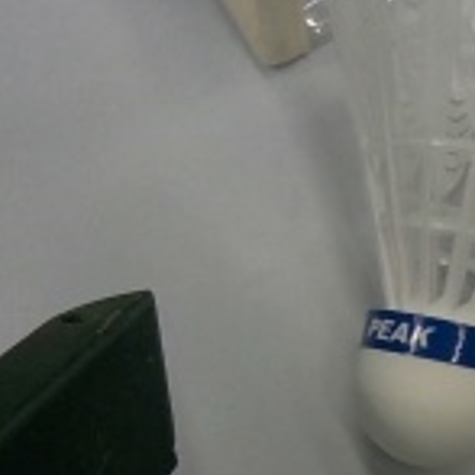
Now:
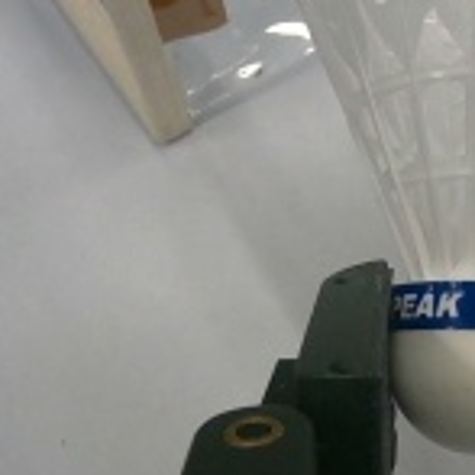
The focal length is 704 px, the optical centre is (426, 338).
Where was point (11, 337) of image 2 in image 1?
[68, 298]
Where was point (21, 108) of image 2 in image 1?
[93, 10]
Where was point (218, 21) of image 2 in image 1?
out of view
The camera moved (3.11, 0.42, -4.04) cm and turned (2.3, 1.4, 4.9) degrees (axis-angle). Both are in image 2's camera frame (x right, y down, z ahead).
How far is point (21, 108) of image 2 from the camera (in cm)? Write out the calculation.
In image 1: (93, 10)
Lens distortion: too large to triangulate
Depth ≈ 20.9 cm
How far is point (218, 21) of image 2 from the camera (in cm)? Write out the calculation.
In image 1: out of view, so can't triangulate
Depth ≈ 17.7 cm
